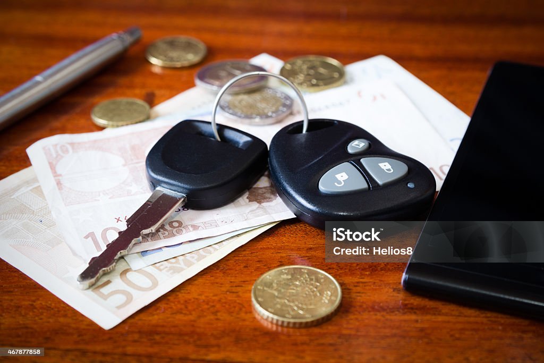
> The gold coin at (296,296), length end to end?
2.3 cm
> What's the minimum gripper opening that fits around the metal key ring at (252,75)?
2.7 cm
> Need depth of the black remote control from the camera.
24.2 cm
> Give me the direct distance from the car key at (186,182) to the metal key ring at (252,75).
4.0 cm
